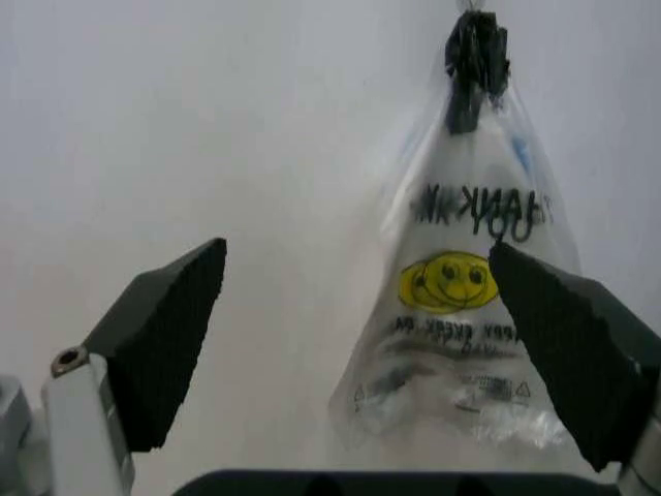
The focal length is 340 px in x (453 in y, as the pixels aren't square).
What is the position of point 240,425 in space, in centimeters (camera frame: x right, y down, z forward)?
(-13.4, 19.5, 49.4)

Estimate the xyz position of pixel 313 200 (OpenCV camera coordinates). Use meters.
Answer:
(-0.022, -0.048, 0.439)

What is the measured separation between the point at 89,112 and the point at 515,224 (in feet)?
1.749

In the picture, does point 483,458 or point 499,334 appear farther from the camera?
point 483,458

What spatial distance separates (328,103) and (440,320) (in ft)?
0.898

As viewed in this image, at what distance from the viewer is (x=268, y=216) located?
43.5cm

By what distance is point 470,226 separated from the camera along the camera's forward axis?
0.449 m

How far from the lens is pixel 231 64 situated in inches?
15.42

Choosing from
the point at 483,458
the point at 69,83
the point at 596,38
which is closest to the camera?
the point at 69,83

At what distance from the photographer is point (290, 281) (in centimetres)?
45.7

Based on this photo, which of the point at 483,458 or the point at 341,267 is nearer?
the point at 341,267

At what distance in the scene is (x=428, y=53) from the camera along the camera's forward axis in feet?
1.377

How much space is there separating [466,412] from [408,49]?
393mm

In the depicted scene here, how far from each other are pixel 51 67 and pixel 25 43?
0.027 m

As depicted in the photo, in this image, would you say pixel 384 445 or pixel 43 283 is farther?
pixel 384 445

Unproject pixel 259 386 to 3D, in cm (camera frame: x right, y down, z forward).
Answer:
(-10.3, 14.9, 48.5)

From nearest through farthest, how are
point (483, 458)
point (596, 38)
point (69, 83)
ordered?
point (69, 83), point (596, 38), point (483, 458)

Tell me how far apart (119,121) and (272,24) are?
198 millimetres

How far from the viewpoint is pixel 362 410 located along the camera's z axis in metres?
0.459

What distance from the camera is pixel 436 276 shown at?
1.554 ft

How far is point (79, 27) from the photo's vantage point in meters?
0.362

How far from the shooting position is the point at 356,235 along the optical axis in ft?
1.497

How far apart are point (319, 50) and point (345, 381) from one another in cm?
31.7
